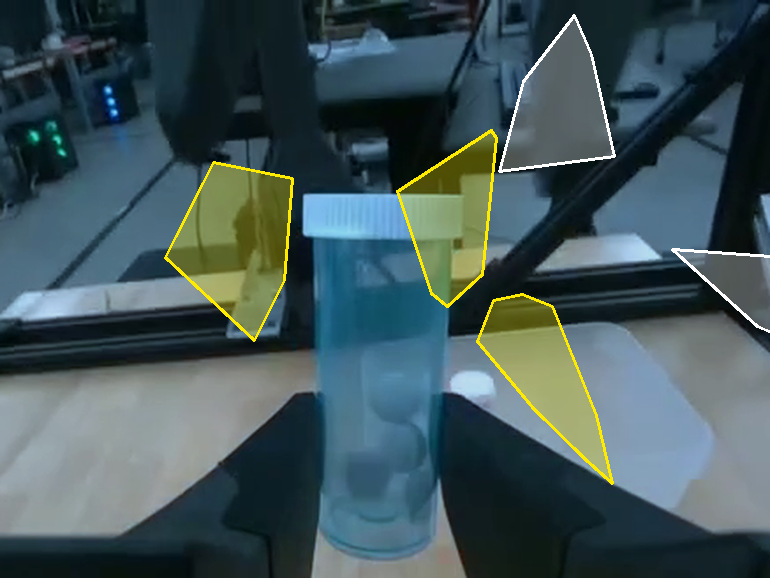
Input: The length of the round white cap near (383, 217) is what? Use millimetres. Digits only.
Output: 25
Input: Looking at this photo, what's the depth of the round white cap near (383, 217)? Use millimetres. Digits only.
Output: 87
